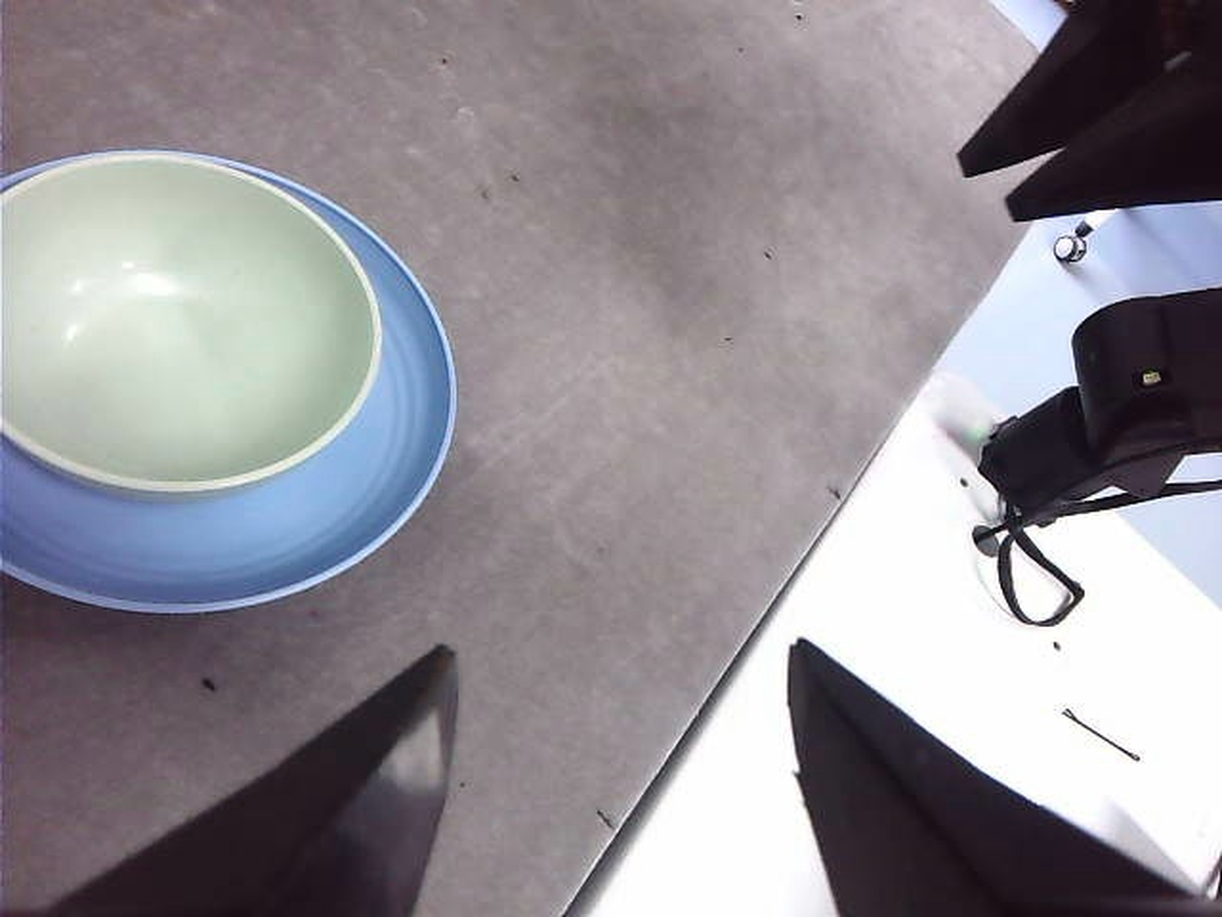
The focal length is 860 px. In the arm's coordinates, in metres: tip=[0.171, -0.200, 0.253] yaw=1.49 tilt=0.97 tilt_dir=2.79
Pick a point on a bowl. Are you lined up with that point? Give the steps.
Bowl: pixel (193, 325)
Where the gripper would land, going straight down: (388, 870)
Error right in the picture ≈ -0.106 m
Error up in the picture ≈ 0.180 m
Picture right, in the arm's axes = (cos(yaw), sin(yaw)) = (cos(1.49), sin(1.49)) = (0.081, 0.997)
Picture up, in the arm's axes = (-sin(yaw), cos(yaw)) = (-0.997, 0.081)
Move = error right × picture right + error up × picture up = -0.106 × (0.081, 0.997) + 0.180 × (-0.997, 0.081) = (-0.188, -0.091) m
Target = tip + move = (0.171, -0.200) + (-0.188, -0.091) = (-0.017, -0.291) m
Length of the move = √((-0.188)² + (-0.091)²) = 0.209 m
Lined up (within 0.02 m)? 0.209 ≥ 0.02, so no
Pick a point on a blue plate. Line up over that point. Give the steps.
Blue plate: pixel (249, 545)
Where the gripper would land, going straight down: (388, 870)
Error right in the picture ≈ -0.068 m
Error up in the picture ≈ 0.095 m
Picture right, in the arm's axes = (cos(yaw), sin(yaw)) = (cos(1.49), sin(1.49)) = (0.081, 0.997)
Picture up, in the arm's axes = (-sin(yaw), cos(yaw)) = (-0.997, 0.081)
Move = error right × picture right + error up × picture up = -0.068 × (0.081, 0.997) + 0.095 × (-0.997, 0.081) = (-0.100, -0.060) m
Target = tip + move = (0.171, -0.200) + (-0.100, -0.060) = (0.071, -0.260) m
Length of the move = √((-0.100)² + (-0.060)²) = 0.117 m
Lined up before moving (within 0.02 m)? 0.117 ≥ 0.02, so no
